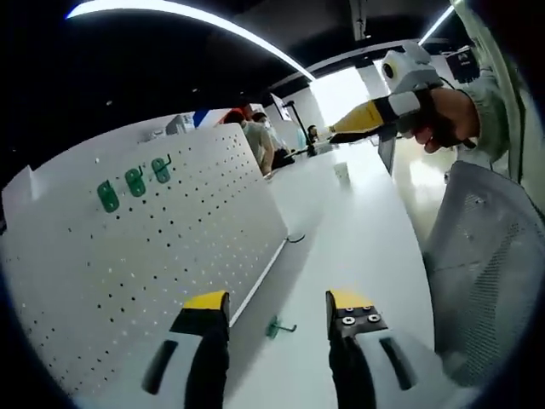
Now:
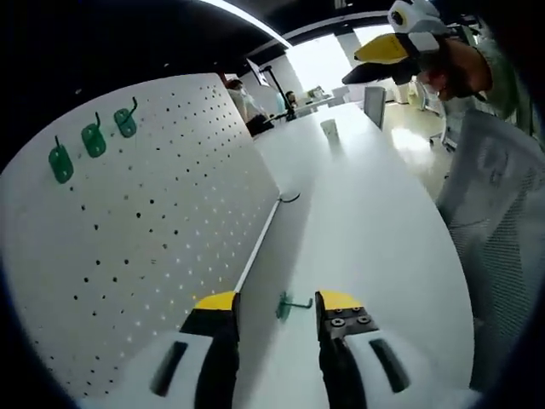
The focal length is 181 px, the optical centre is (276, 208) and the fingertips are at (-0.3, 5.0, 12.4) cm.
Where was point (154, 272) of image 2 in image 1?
[166, 296]
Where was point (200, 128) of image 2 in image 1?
[221, 176]
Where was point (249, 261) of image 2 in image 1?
[252, 289]
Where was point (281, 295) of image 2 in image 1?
[272, 318]
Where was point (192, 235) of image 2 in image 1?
[207, 265]
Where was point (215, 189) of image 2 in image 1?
[230, 228]
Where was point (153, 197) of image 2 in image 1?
[180, 232]
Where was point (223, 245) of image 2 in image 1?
[232, 275]
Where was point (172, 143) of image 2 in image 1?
[197, 190]
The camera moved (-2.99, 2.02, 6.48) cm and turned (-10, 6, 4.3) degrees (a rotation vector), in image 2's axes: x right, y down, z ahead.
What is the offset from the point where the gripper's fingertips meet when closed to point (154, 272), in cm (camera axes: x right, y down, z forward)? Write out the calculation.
In image 1: (166, 296)
Lens distortion: too large to triangulate
Depth by eye: about 16.8 cm
Right of the camera: about -14.4 cm
Down from the camera: about 7.5 cm
Offset = (right, down, depth) - fingertips = (-14.4, 7.5, 16.8) - (-0.3, 5.0, 12.4) = (-14.1, 2.5, 4.4) cm
Between the fingers? no
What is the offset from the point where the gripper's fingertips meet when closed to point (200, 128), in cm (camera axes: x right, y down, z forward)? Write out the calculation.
In image 1: (221, 176)
Lens distortion: too large to triangulate
Depth by eye: about 26.9 cm
Right of the camera: about -13.0 cm
Down from the camera: about -13.9 cm
Offset = (right, down, depth) - fingertips = (-13.0, -13.9, 26.9) - (-0.3, 5.0, 12.4) = (-12.7, -18.9, 14.5) cm
Between the fingers? no
